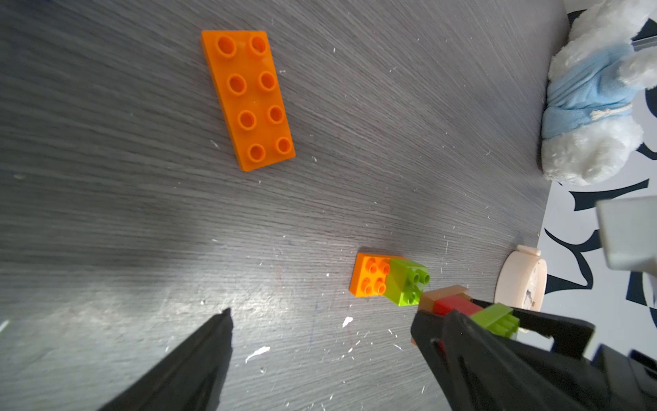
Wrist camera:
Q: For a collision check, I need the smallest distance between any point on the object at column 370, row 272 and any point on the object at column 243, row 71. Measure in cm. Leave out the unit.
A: 10
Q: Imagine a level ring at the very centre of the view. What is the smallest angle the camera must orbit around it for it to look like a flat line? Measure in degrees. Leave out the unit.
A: 54
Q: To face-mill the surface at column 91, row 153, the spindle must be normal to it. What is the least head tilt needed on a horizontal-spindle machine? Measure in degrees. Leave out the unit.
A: 90
